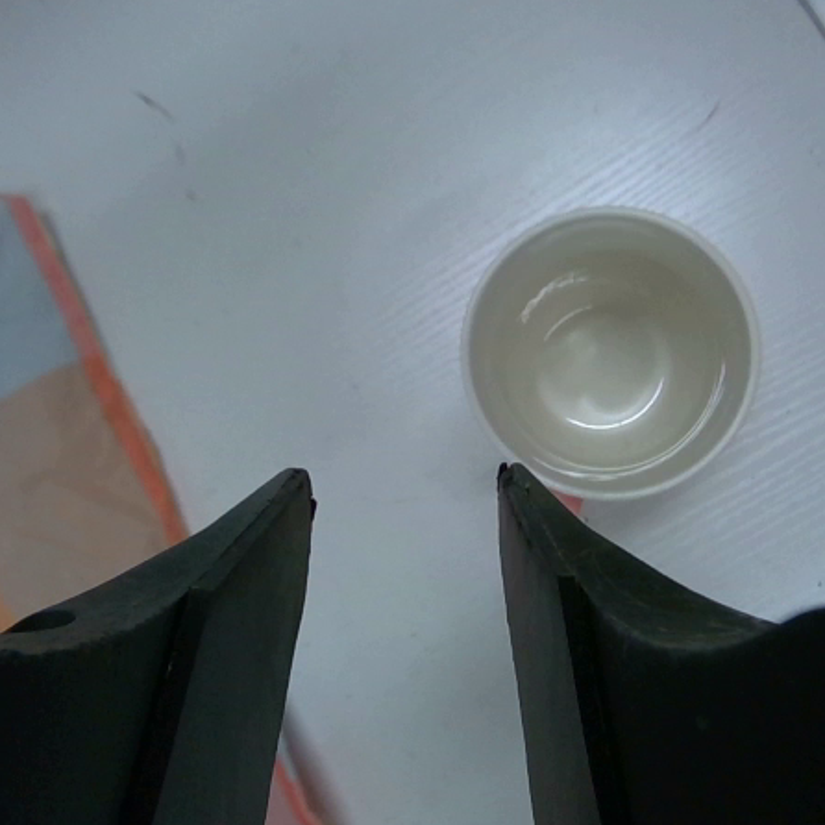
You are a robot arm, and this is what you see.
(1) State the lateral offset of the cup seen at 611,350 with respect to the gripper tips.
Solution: right by 8 cm
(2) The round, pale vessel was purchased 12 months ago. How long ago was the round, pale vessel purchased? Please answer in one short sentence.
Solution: The vessel was purchased 12 months ago.
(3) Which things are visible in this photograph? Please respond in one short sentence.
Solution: The photograph shows a round, pale cup, two dark gripper fingers, an orange-edged cloth and a white surface.
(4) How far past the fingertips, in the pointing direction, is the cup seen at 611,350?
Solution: 12 cm
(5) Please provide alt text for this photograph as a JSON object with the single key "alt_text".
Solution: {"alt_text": "A view from above of a round, cream-coloured vessel on a white surface, with two dark gripper fingers in the foreground and an orange-edged cloth at the left."}
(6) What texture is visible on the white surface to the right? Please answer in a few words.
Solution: Fine, parallel grain-like lines
